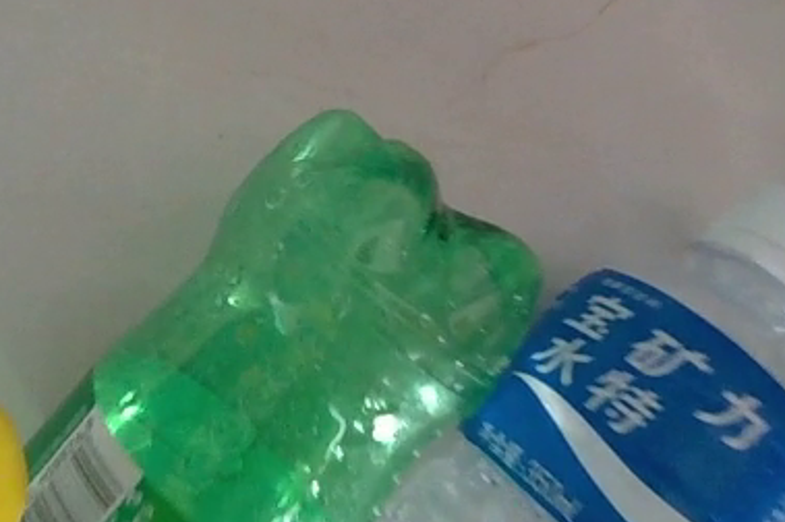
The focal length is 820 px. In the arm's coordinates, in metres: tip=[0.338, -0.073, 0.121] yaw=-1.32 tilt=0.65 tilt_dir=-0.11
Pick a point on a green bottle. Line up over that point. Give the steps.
Green bottle: pixel (276, 415)
Spot straight below the gripper: (345, 390)
Gap right in the picture ≈ -0.011 m
Gap up in the picture ≈ -0.003 m
Picture right, in the arm's axes = (cos(yaw), sin(yaw)) = (cos(-1.32), sin(-1.32)) = (0.248, -0.969)
Picture up, in the arm's axes = (-sin(yaw), cos(yaw)) = (0.969, 0.248)
Move = gap right × picture right + gap up × picture up = -0.011 × (0.248, -0.969) + (-0.003) × (0.969, 0.248) = (-0.006, 0.010) m
Goal = tip + move = (0.338, -0.073) + (-0.006, 0.010) = (0.332, -0.063) m
Length of the move = √((-0.006)² + 0.010²) = 0.012 m
Lined up to begin with (within 0.02 m)? 0.012 < 0.02, so yes
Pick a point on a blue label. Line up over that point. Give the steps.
Blue label: pixel (647, 423)
Spot straight below the gripper: (345, 390)
Gap right in the picture ≈ 0.055 m
Gap up in the picture ≈ -0.008 m
Picture right, in the arm's axes = (cos(yaw), sin(yaw)) = (cos(-1.32), sin(-1.32)) = (0.248, -0.969)
Picture up, in the arm's axes = (-sin(yaw), cos(yaw)) = (0.969, 0.248)
Move = gap right × picture right + gap up × picture up = 0.055 × (0.248, -0.969) + (-0.008) × (0.969, 0.248) = (0.006, -0.055) m
Goal = tip + move = (0.338, -0.073) + (0.006, -0.055) = (0.344, -0.128) m
Length of the move = √(0.006² + (-0.055)²) = 0.055 m
Lined up to begin with (within 0.02 m)? 0.055 ≥ 0.02, so no
